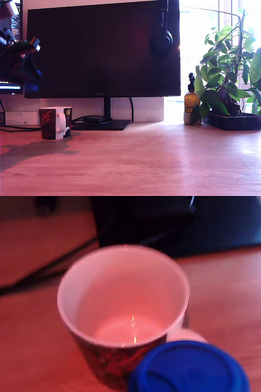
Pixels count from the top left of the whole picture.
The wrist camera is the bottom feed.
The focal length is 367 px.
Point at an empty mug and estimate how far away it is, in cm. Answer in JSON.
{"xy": [124, 316], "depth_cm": 29.8}
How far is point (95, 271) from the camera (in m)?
0.255
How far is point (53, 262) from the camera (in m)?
0.342
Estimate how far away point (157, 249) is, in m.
0.354
